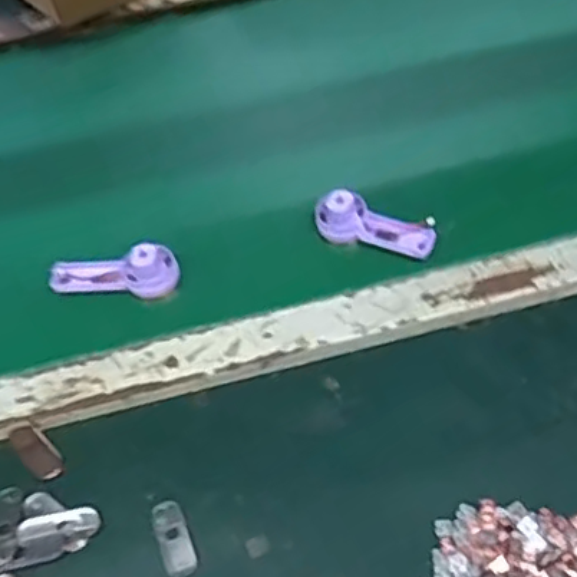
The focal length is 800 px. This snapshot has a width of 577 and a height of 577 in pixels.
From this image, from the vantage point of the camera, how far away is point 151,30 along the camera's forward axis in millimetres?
893

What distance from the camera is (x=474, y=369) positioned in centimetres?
52.7

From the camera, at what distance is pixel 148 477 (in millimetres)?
516

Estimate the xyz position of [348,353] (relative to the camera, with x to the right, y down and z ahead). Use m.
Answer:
(0.042, 0.047, 0.554)

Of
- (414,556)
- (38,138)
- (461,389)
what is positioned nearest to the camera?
(414,556)

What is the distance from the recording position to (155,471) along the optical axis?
1.699 ft

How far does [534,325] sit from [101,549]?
12.65 inches

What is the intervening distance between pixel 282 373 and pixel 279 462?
0.069 metres

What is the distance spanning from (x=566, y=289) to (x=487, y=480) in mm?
164

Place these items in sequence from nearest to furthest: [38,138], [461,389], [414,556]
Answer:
[414,556] < [461,389] < [38,138]

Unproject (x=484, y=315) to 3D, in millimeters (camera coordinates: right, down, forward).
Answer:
(140, 19, 555)

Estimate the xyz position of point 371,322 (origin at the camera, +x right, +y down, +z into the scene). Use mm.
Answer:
(60, 25, 565)

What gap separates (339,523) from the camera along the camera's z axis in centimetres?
47.8

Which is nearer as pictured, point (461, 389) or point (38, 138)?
point (461, 389)

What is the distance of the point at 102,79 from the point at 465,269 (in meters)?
0.530

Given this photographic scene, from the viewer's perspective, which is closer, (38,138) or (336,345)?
(336,345)

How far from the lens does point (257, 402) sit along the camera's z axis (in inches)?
21.21

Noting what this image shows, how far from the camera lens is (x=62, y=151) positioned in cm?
98.0

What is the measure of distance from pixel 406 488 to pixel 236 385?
14.0 centimetres

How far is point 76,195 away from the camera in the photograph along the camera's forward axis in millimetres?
1001

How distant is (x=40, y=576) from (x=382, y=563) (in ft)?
0.672

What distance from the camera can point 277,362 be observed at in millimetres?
557

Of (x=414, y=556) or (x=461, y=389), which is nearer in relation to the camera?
(x=414, y=556)
